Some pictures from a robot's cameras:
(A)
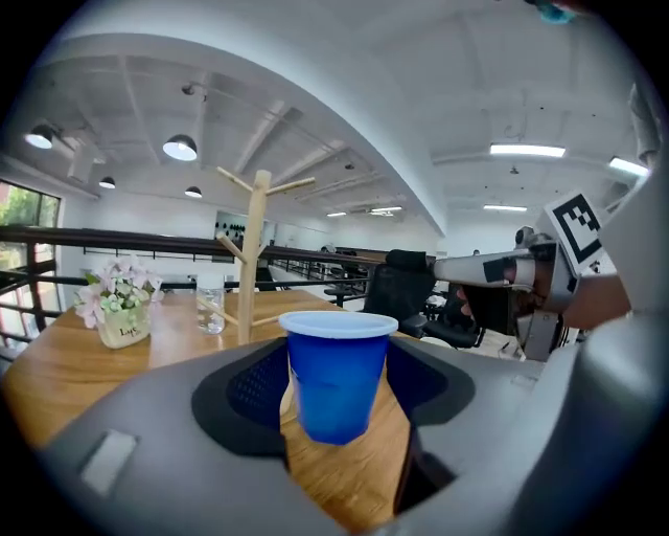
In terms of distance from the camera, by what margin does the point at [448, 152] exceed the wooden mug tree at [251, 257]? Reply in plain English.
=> The gap is 8.0ft.
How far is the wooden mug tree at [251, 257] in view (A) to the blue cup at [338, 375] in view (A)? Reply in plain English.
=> Somewhere around 0.6ft.
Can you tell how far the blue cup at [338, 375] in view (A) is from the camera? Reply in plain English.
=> It's about 0.2ft away.
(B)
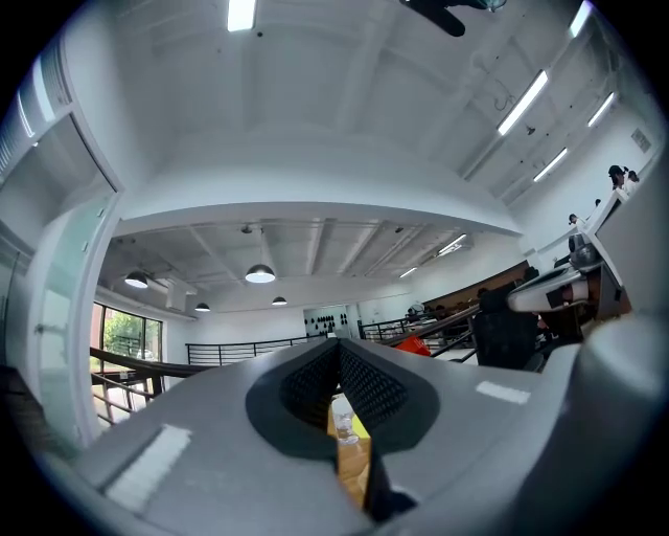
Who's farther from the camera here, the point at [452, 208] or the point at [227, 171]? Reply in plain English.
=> It's the point at [452, 208].
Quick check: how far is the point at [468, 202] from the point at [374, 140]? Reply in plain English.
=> I get 6.5ft.
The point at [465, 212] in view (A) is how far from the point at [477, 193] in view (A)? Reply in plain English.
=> My estimate is 3.5ft.
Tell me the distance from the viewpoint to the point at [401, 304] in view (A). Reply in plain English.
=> The camera is 3.5ft from the point at [401, 304] in view (A).
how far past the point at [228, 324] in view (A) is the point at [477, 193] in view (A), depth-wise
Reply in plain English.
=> by 10.1ft
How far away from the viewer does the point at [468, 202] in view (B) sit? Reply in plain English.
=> Estimated at 7.4ft.
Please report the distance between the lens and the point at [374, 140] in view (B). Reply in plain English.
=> 7.2ft.
